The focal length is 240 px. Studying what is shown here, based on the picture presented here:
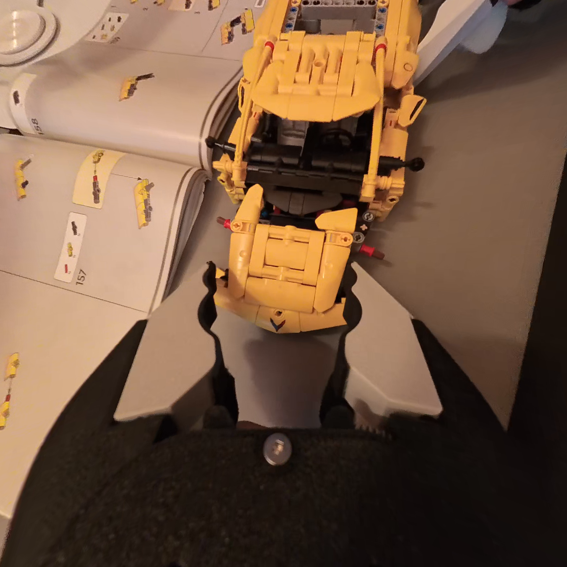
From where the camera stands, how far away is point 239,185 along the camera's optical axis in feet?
0.503

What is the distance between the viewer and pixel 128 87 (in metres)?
0.199

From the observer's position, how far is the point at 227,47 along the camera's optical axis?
232 mm

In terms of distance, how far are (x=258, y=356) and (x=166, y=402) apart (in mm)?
104

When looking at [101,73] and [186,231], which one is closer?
[186,231]

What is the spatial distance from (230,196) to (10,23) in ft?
1.150

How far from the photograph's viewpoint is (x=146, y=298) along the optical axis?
0.566 feet

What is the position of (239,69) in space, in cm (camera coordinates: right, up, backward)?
(-4.0, 19.5, -21.6)

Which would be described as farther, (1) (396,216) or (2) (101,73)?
(2) (101,73)

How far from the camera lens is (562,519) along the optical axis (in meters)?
0.112

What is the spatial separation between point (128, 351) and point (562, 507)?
204 mm

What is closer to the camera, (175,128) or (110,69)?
(175,128)

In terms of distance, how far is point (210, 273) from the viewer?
0.119 m

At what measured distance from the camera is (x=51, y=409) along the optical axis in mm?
163

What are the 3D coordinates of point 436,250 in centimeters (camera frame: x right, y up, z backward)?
(10.8, 2.3, -16.8)

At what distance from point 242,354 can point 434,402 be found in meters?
0.124

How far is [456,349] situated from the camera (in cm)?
15.2
